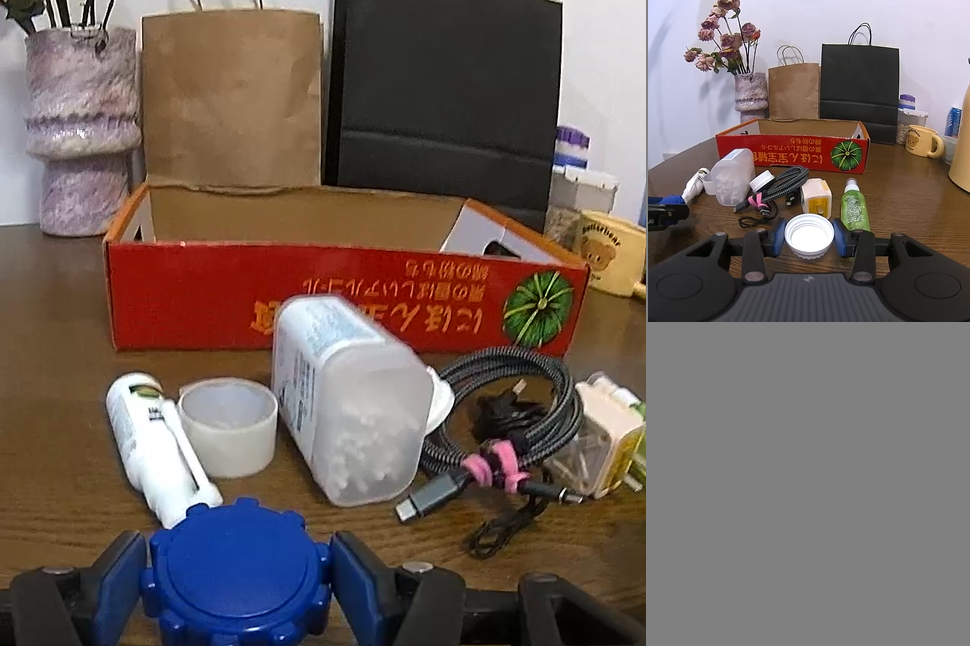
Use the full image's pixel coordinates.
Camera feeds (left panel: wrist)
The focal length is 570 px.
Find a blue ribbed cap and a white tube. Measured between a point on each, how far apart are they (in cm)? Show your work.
Blue ribbed cap: at (236, 582), depth ≈ 13.4 cm
White tube: at (152, 440), depth ≈ 22.5 cm
Difference across the image ≈ 4.5 cm
Depth difference = 22.5 - 13.4 = 9.1 cm
Straight-line distance = √(difference across the image² + depth difference²) = √(4.5² + 9.1²) = 10.2 cm
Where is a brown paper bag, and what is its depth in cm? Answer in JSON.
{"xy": [232, 97], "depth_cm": 56.7}
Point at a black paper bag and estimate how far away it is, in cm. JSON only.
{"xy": [445, 93], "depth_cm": 51.4}
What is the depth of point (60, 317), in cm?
40.3
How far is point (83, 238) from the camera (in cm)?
59.8
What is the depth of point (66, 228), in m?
0.60
